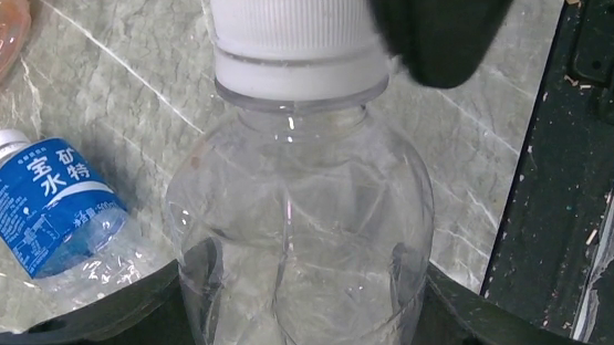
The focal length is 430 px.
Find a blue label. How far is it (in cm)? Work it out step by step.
Pixel: (45, 194)
Endpoints: (1, 236), (89, 166)
Size in the image = sqrt((89 - 1)**2 + (236 - 166)**2) = 112 px
True size ~ 7.0 cm
Distance from the camera = focal length * true size / size in the image = 430 * 7.0 / 112 = 26.9 cm
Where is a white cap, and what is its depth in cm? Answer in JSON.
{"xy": [297, 39], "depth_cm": 6.3}
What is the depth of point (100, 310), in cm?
8.6
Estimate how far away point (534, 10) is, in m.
0.302
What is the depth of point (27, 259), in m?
0.269
